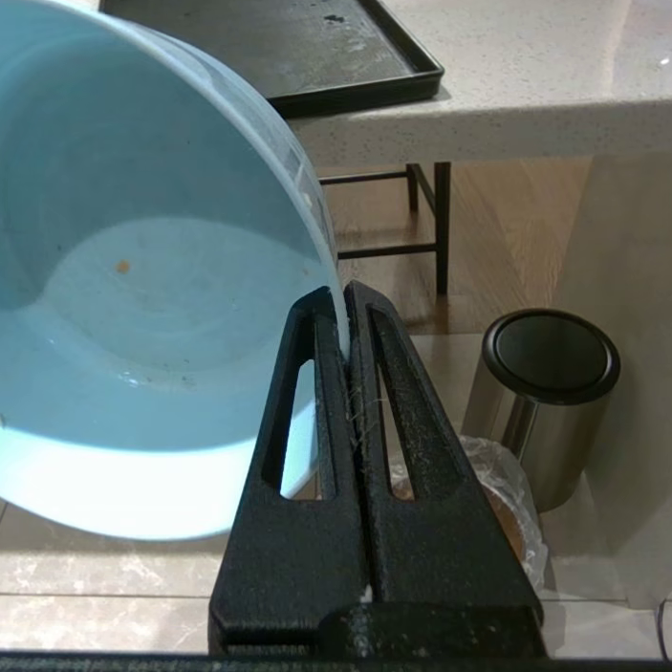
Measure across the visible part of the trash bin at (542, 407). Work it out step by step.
Actual span: about 19.6 cm
Edges: (473, 382), (596, 427)
Span in pixels = sqrt((596 - 473)^2 + (427 - 382)^2) = 131 px
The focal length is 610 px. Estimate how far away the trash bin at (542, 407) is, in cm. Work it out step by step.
Distance = focal length * actual span / span in pixels = 610 * 19.6 / 131 = 91.3 cm
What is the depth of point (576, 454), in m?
0.995
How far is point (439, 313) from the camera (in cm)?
150.8
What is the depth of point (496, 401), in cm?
97.3
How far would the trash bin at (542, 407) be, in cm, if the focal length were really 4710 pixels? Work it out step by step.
Distance = focal length * actual span / span in pixels = 4710 * 19.6 / 131 = 704.7 cm
